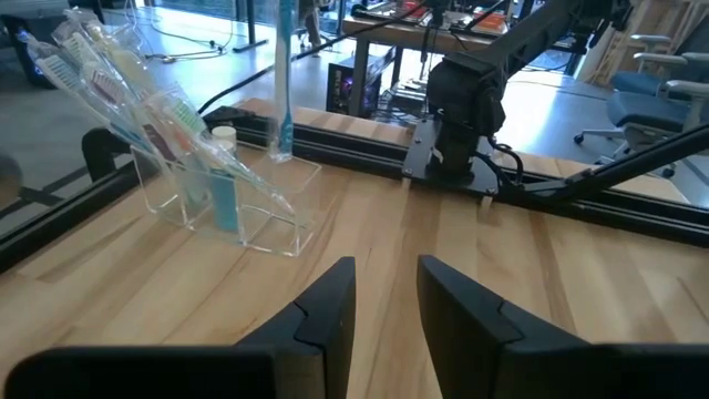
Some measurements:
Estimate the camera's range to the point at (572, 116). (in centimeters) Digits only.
330.1
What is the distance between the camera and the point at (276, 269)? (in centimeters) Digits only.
34.1
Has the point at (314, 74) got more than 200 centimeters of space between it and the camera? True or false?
True
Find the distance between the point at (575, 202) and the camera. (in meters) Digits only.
0.460
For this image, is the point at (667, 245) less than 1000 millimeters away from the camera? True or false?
True
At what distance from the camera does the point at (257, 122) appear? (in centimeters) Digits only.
56.8
